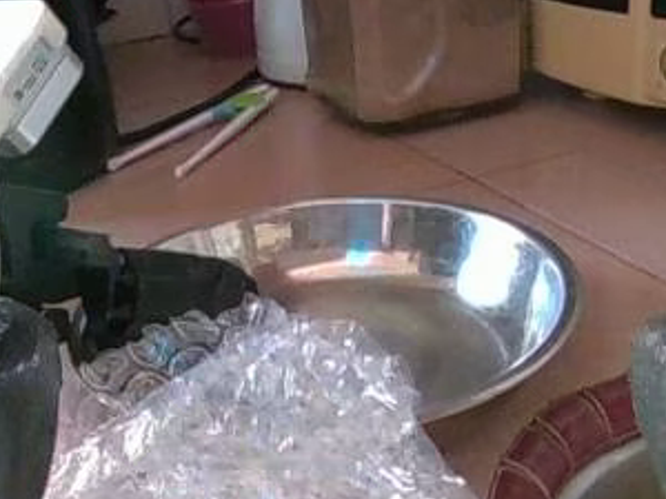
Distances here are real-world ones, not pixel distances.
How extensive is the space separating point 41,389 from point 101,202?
0.405 meters

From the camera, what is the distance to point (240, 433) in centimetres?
21.6

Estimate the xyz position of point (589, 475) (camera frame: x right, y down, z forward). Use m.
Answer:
(0.077, 0.068, 0.263)

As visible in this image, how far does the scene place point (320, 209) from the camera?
374 mm

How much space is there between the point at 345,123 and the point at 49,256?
307 millimetres

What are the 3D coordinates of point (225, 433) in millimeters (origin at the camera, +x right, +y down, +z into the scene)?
(-27, 46, 217)

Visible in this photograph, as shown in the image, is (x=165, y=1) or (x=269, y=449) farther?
(x=165, y=1)

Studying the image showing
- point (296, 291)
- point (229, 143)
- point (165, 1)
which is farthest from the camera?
point (165, 1)

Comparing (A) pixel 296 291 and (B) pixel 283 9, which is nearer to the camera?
(A) pixel 296 291

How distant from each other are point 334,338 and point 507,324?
97 millimetres

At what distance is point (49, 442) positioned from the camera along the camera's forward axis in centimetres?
9.6

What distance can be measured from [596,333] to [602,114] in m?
0.233

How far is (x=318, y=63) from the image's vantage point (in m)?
0.562

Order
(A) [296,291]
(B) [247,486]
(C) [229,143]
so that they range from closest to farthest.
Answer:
(B) [247,486] → (A) [296,291] → (C) [229,143]

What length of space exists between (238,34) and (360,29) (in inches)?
10.38

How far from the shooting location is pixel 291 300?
350 mm

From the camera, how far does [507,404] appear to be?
0.908 feet

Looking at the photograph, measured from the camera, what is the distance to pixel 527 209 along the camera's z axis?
41.2 cm

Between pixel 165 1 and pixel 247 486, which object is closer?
pixel 247 486

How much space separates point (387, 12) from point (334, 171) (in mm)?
93

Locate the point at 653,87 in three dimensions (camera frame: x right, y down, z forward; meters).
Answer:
(0.161, -0.081, 0.452)

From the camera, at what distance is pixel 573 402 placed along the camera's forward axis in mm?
276

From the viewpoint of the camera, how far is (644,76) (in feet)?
1.490
